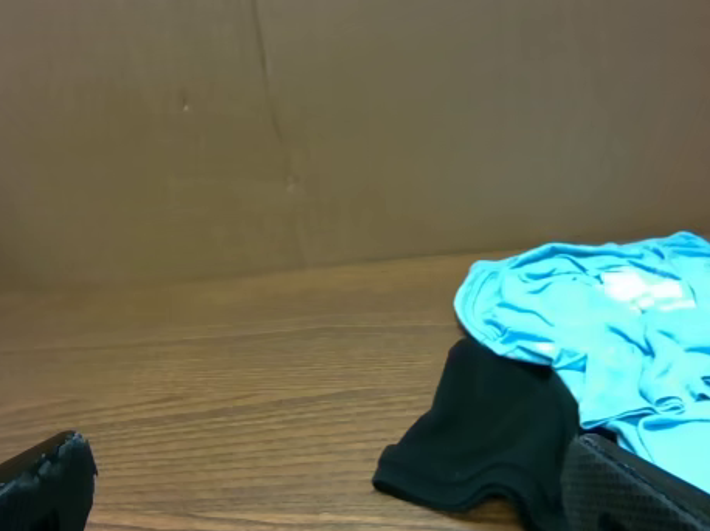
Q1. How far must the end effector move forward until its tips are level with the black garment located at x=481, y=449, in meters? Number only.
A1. 0.180

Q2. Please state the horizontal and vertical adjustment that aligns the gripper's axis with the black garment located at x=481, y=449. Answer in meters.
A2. right by 0.099 and down by 0.168

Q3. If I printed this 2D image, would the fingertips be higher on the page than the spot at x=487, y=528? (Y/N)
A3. Y

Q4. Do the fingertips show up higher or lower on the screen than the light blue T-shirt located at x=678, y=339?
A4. lower

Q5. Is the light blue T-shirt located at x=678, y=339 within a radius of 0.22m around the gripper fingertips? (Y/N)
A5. N

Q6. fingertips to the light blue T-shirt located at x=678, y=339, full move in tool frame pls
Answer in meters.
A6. right by 0.249, down by 0.118 and forward by 0.235

